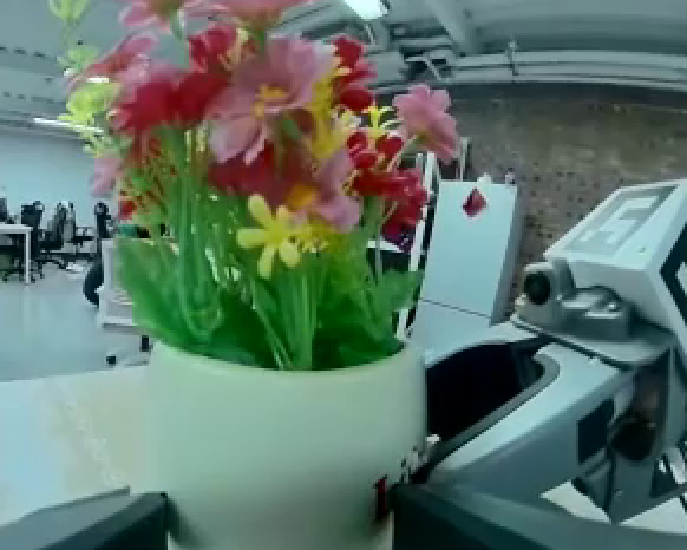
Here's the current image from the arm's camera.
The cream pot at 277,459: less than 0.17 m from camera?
yes
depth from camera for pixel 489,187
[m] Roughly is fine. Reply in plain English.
Estimated at 2.2 m.
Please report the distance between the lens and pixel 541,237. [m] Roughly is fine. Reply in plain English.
Depth: 2.5 m.
